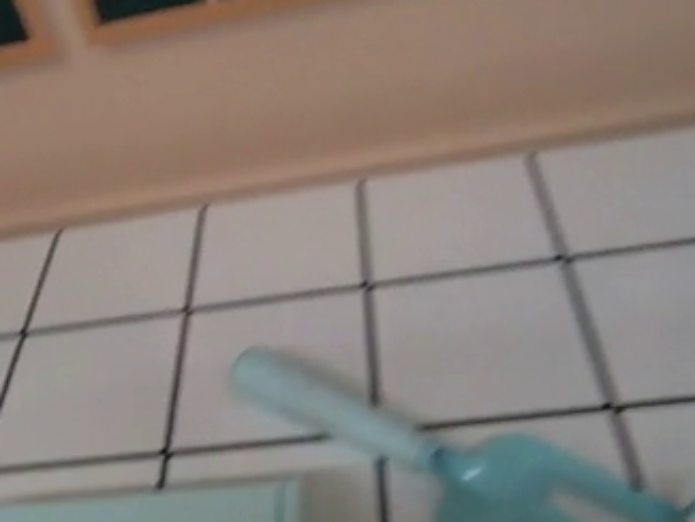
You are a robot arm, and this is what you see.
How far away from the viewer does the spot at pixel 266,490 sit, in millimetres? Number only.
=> 316
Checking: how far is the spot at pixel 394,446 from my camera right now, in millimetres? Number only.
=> 352
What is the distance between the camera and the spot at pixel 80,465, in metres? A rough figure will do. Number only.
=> 0.39
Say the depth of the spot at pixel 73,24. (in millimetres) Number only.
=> 503
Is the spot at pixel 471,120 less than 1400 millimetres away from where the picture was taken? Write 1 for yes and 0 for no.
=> 1
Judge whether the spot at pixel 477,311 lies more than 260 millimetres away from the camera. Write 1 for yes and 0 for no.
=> 1
